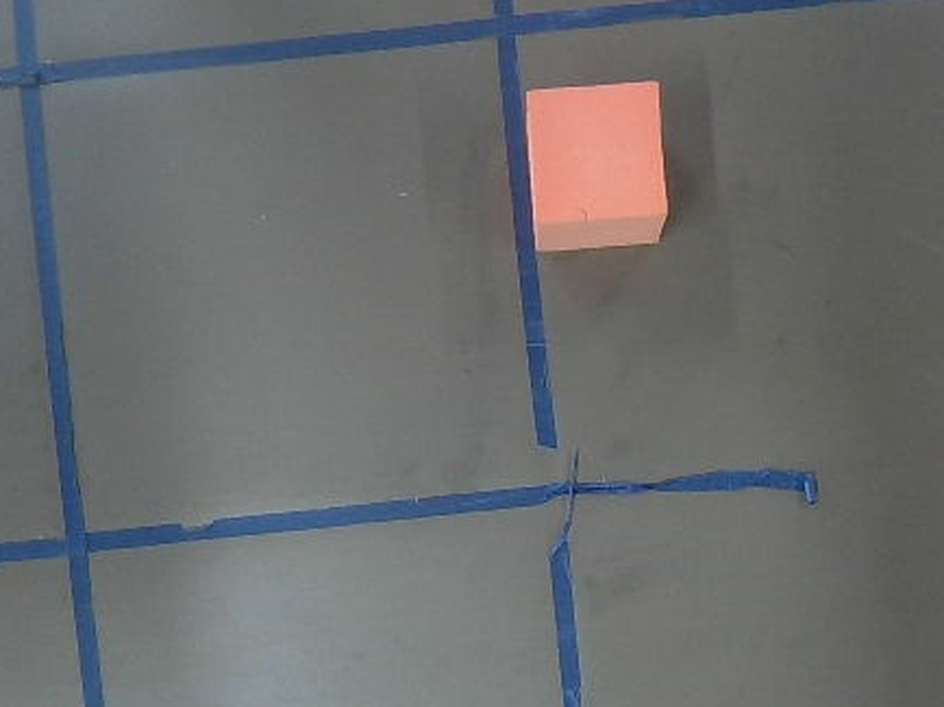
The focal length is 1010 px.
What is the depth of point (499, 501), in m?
0.520
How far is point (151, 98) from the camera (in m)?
0.512
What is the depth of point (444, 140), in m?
0.515
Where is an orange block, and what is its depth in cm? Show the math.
Position in the image: (594, 166)
Opposite edges: (529, 171), (663, 162)
Span in the image = √((663 - 529)² + (171 - 162)²) = 134 px
Real span ≈ 6.1 cm
Depth = focal length × real span / span in the image = 1010 × 6.1 / 134 = 46.0 cm
